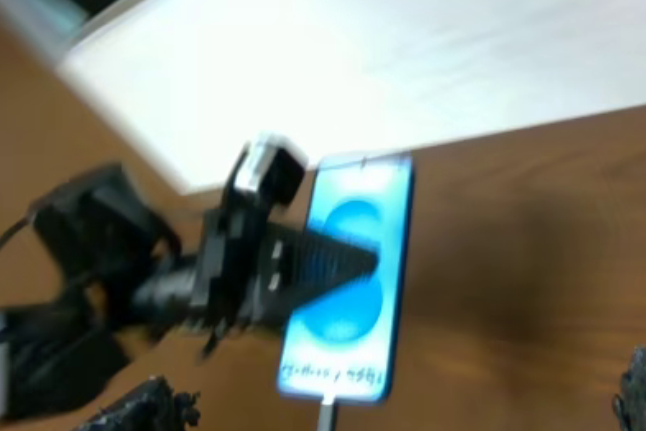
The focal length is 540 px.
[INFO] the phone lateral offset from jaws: left 26 mm
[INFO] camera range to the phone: 322 mm
